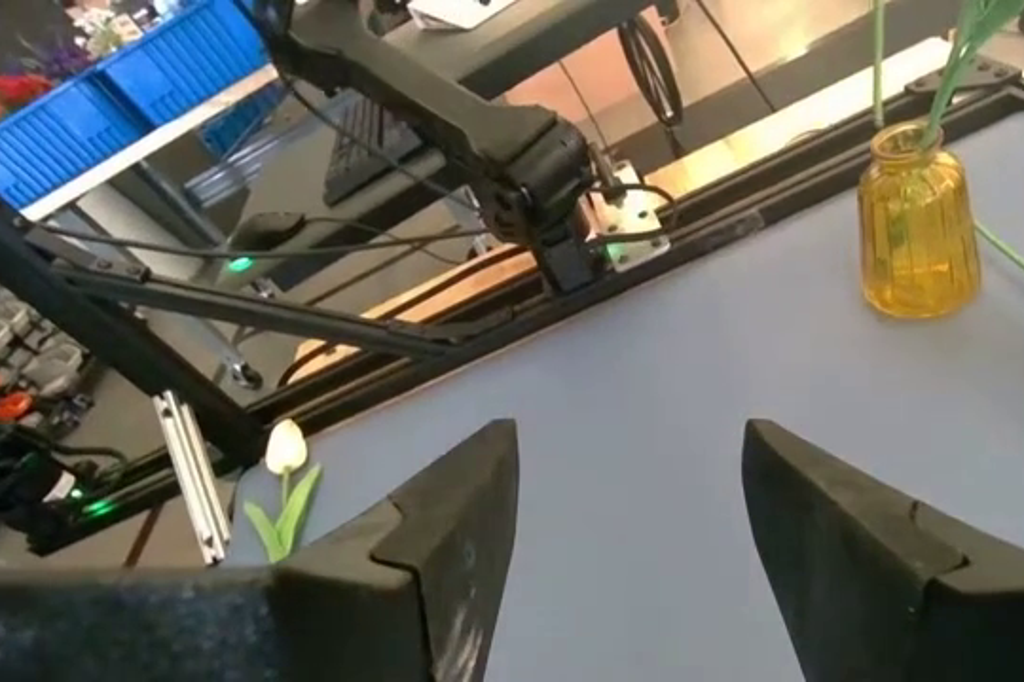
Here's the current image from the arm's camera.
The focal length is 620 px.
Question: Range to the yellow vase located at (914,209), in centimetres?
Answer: Its depth is about 33.8cm.

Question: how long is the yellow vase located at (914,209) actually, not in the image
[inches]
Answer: I make the yellow vase located at (914,209) about 4.5in.

